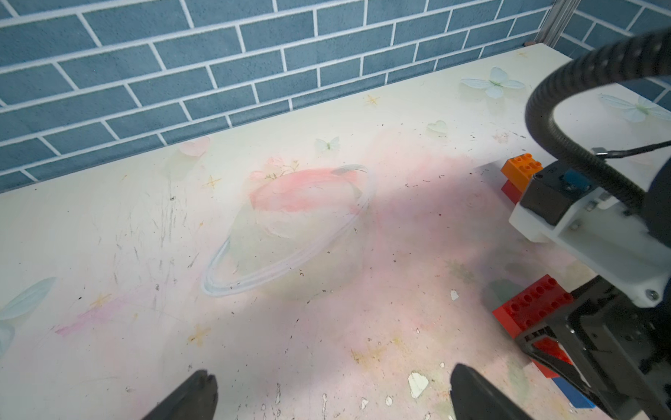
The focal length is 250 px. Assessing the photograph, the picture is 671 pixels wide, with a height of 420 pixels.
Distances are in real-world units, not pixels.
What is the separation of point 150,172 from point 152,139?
0.088 metres

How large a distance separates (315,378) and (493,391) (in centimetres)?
20.2

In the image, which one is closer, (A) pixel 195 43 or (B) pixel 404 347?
(B) pixel 404 347

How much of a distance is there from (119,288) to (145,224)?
3.40 inches

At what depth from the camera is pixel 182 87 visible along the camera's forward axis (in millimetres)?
415

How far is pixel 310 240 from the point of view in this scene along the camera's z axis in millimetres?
319

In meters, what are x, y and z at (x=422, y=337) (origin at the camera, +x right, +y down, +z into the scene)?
(0.089, 0.124, 0.250)

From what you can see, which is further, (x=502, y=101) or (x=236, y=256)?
(x=502, y=101)

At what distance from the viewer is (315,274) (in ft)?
0.958

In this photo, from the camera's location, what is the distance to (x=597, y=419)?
0.209 meters

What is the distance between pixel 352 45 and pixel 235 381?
0.508 metres

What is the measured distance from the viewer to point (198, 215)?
1.140 feet

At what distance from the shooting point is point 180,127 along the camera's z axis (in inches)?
17.88

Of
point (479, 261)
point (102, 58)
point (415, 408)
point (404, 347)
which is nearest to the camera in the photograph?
point (415, 408)

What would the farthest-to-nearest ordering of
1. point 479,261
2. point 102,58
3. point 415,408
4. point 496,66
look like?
point 496,66 → point 102,58 → point 479,261 → point 415,408

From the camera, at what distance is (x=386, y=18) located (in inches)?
18.24

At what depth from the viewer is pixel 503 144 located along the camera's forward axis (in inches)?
16.16

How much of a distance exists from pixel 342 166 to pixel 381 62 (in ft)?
0.834

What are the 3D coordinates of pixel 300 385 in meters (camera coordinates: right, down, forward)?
(-0.034, 0.158, 0.228)

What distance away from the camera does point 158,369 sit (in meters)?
0.239

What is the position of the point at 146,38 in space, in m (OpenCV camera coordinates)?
(-0.260, -0.220, 0.359)

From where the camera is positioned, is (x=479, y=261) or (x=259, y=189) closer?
(x=479, y=261)
